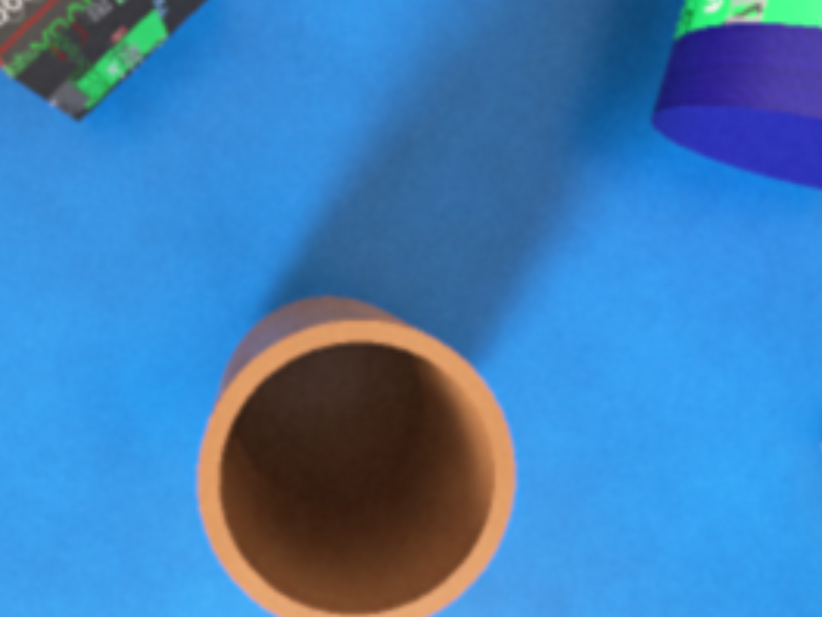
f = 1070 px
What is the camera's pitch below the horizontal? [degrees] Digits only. 82
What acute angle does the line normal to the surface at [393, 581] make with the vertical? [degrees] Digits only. 90
